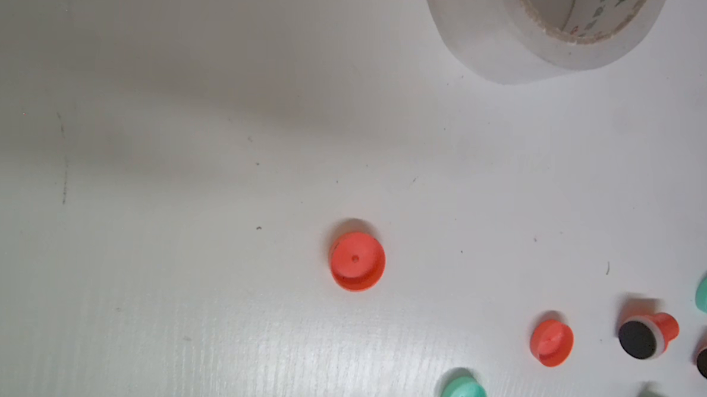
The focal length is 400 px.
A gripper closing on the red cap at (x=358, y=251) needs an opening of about three centimetres.
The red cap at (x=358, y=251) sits nineteen centimetres from the camera.
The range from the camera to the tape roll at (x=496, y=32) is fifteen centimetres.
